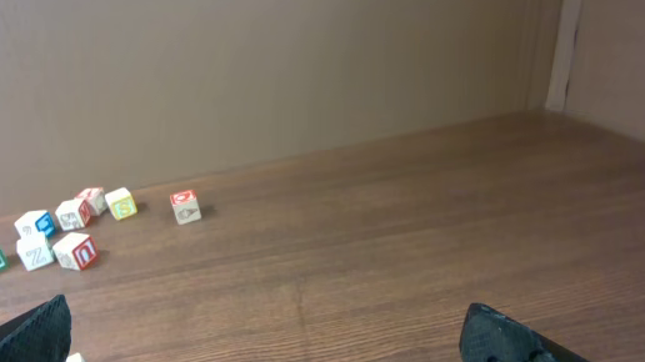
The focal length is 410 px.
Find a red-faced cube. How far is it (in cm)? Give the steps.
Pixel: (74, 249)
Endpoints: (67, 234), (84, 268)
Apparent span = √((84 - 67)² + (268 - 234)²) = 38 px
True span ≈ 4.3 cm
Distance from the camera = focal length × true span / apparent span = 410 × 4.3 / 38 = 46.4 cm
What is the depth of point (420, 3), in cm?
57.1
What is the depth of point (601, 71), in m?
0.560
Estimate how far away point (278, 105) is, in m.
0.608
